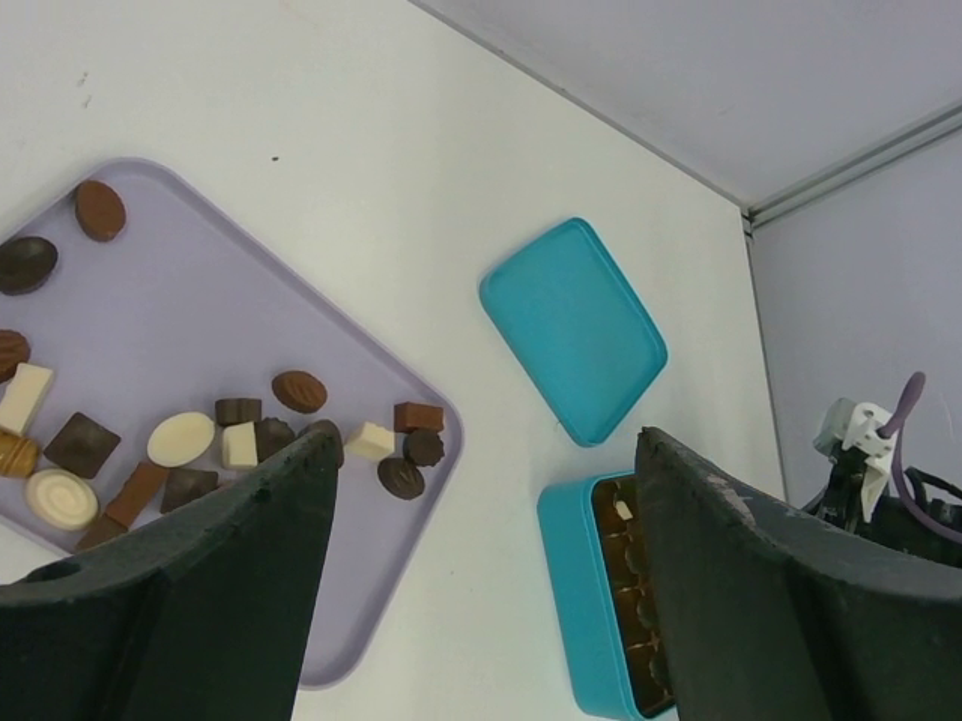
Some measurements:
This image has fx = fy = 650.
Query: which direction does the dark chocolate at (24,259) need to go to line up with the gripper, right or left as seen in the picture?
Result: right
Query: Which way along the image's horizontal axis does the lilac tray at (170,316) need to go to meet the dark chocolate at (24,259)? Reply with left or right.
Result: left
